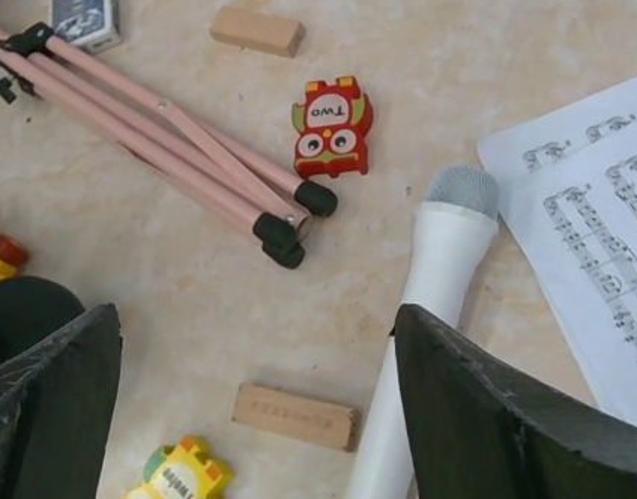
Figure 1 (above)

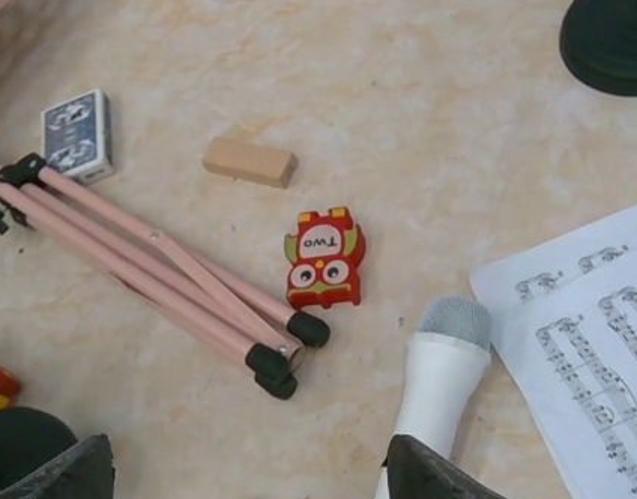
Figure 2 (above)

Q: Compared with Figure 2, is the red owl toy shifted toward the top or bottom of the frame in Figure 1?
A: top
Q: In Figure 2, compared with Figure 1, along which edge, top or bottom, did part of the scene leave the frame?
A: bottom
